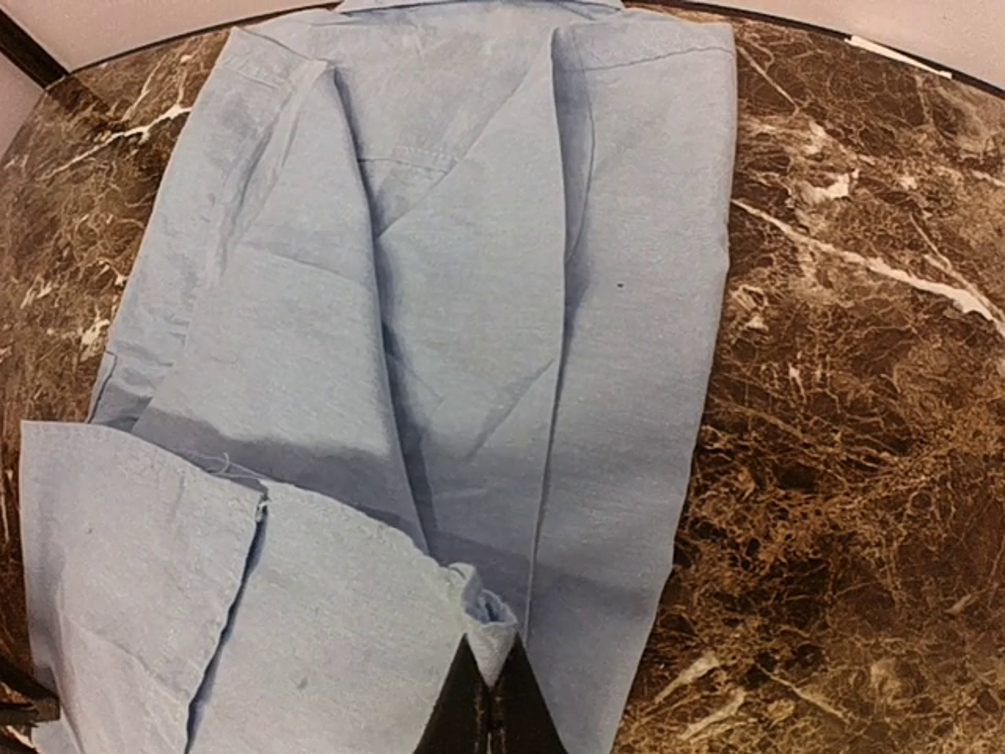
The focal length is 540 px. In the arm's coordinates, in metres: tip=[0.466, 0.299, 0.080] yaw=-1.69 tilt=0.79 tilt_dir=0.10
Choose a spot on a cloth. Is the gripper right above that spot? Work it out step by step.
Cloth: at (424, 297)
Where the gripper would land: (531, 617)
Offset right in the picture ≈ -0.035 m
Offset up in the picture ≈ 0.104 m
Picture right, in the arm's axes = (cos(yaw), sin(yaw)) = (cos(-1.69), sin(-1.69)) = (-0.119, -0.993)
Picture up, in the arm's axes = (-sin(yaw), cos(yaw)) = (0.993, -0.119)
Move = offset right × picture right + offset up × picture up = -0.035 × (-0.119, -0.993) + 0.104 × (0.993, -0.119) = (0.107, 0.022) m
Goal = tip + move = (0.466, 0.299) + (0.107, 0.022) = (0.573, 0.321) m
Length of the move = √(0.107² + 0.022²) = 0.109 m
Lined up (within 0.02 m)? 0.109 ≥ 0.02, so no
